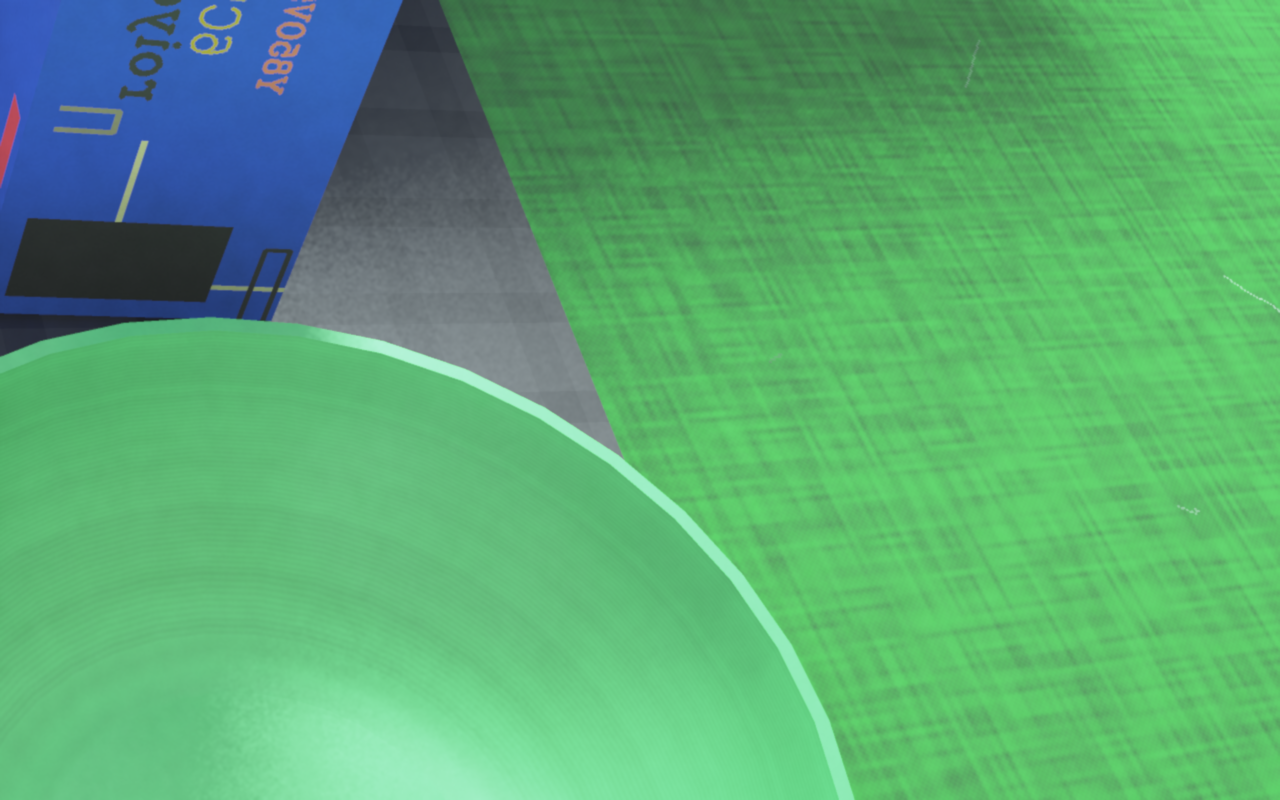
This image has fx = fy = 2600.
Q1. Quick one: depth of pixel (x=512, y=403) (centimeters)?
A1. 47.5 cm.

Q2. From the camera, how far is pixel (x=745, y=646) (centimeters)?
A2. 46.4 cm.

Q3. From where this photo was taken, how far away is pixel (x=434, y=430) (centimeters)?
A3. 47.6 cm.

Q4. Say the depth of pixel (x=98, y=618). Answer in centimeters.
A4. 45.4 cm.

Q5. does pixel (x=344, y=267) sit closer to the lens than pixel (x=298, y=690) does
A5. No.

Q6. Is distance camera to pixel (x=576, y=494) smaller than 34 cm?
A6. No.

